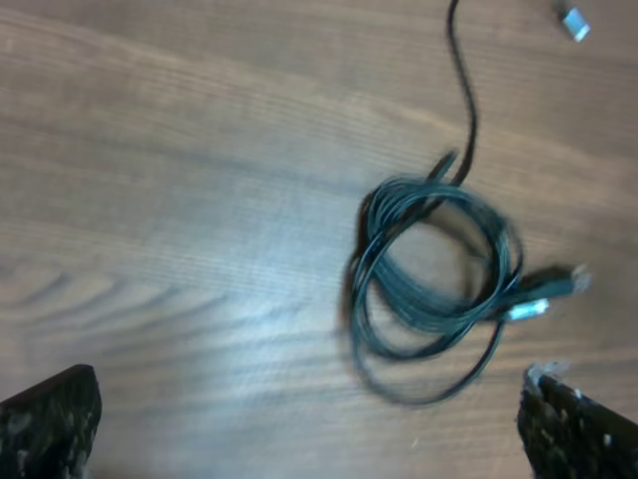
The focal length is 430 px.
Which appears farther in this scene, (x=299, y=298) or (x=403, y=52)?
(x=403, y=52)

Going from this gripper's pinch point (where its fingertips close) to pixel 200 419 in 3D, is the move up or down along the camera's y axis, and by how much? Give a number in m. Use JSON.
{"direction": "down", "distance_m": 0.072}

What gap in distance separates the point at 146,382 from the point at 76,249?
0.089 metres

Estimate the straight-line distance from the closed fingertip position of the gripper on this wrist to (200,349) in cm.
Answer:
18.3

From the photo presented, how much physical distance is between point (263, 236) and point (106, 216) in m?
0.097

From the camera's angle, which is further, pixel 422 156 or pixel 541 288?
pixel 422 156

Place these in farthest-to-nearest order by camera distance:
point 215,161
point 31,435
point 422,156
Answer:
point 422,156 > point 215,161 > point 31,435

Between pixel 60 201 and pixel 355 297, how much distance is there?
190 millimetres

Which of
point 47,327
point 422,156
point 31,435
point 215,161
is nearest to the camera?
point 31,435

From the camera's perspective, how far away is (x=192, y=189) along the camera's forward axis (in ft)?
0.920

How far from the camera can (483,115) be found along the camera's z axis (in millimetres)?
358

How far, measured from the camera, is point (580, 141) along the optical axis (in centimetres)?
38.0

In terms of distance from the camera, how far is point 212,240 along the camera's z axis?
27.7cm

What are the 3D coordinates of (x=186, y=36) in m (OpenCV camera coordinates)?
(-0.094, -0.143, 0.303)

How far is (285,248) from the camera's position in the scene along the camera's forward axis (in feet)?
0.946

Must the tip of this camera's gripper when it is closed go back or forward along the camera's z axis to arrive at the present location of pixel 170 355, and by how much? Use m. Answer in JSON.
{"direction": "forward", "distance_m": 0.160}

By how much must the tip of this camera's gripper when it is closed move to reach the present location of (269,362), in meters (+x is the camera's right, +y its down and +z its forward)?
(-0.030, 0.043, 0.175)

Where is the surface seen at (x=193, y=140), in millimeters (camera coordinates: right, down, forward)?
(-84, -66, 288)

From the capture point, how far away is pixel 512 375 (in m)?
0.312

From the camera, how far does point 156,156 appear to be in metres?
0.279

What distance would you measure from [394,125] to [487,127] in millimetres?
85

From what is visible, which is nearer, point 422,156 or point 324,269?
point 324,269

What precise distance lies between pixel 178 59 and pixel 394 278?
21.2cm

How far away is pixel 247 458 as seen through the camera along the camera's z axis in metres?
0.255

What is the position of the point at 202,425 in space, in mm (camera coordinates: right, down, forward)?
(-68, 109, 252)

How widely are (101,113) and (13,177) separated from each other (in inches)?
2.54

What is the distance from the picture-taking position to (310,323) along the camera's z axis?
0.925 feet
